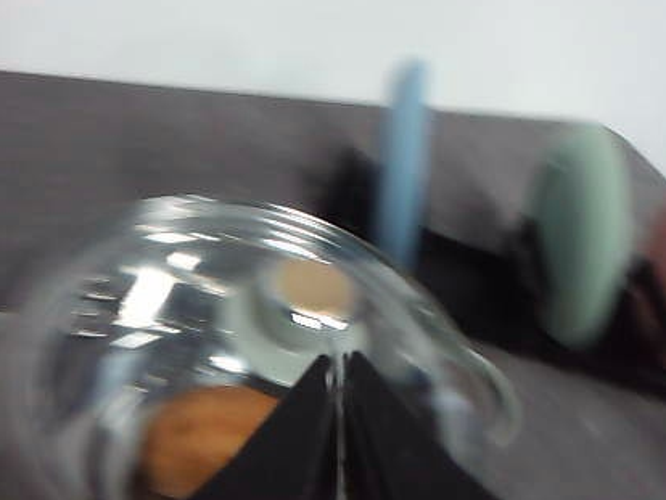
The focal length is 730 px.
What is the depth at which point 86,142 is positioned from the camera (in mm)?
672

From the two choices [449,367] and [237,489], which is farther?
[449,367]

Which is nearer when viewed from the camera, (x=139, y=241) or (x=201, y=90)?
(x=139, y=241)

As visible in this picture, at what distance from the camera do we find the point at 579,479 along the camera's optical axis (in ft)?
1.91

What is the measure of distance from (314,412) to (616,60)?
1.12 meters

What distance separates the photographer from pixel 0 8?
26.07 inches

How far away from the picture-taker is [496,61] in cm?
98.8

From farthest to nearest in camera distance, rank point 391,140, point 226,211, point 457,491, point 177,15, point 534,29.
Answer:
point 534,29 → point 177,15 → point 391,140 → point 226,211 → point 457,491

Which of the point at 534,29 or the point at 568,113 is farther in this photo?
the point at 568,113

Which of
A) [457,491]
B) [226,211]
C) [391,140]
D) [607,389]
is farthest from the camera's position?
[607,389]

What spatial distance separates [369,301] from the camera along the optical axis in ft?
1.51

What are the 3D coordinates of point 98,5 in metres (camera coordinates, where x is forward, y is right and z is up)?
(0.699, -0.226, 0.237)

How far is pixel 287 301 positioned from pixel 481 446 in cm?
13.9

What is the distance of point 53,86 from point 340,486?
0.68 meters

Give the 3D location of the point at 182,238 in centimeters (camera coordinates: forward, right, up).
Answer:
(42.9, -8.8, 0.7)

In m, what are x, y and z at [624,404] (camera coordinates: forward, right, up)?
(0.671, 0.265, -0.139)

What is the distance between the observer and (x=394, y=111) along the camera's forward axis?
0.55 m

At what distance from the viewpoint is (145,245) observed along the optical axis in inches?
16.32

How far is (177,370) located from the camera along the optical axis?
0.47m

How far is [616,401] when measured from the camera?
0.67 metres

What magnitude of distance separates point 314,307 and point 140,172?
0.39 metres

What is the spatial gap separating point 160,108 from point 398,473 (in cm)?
71.3

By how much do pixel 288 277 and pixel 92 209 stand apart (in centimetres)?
32.6
